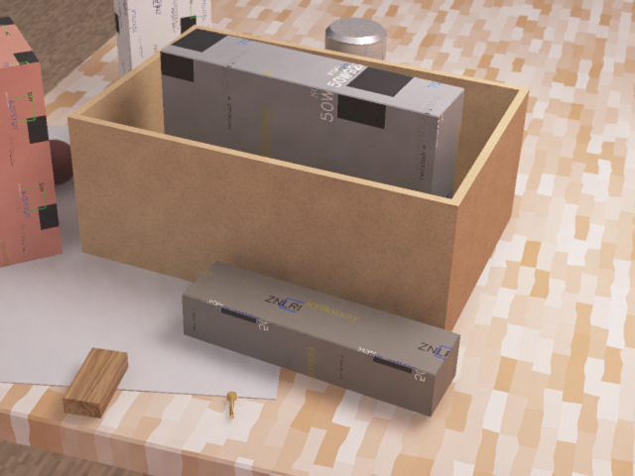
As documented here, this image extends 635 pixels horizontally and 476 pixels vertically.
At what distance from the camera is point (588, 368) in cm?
77.3

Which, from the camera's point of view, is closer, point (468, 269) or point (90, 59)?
point (468, 269)

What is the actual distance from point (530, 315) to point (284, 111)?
239 millimetres

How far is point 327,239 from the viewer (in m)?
0.77

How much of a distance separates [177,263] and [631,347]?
34.3cm

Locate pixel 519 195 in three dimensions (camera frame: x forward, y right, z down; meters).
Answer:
(0.972, 0.179, -0.037)

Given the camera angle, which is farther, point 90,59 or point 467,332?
point 90,59

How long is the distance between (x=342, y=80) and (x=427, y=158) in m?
0.08

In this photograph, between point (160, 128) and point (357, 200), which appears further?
point (160, 128)

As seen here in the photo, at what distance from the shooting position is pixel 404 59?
47.86 inches

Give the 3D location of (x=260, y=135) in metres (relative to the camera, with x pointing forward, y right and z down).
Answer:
(0.809, -0.042, -0.075)

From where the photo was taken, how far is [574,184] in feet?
3.25

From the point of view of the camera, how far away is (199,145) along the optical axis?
2.559 feet

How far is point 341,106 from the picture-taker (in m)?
0.76

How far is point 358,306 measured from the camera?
0.76 m

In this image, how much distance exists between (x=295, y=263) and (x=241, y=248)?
0.141ft

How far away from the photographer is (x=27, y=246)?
85.6 centimetres
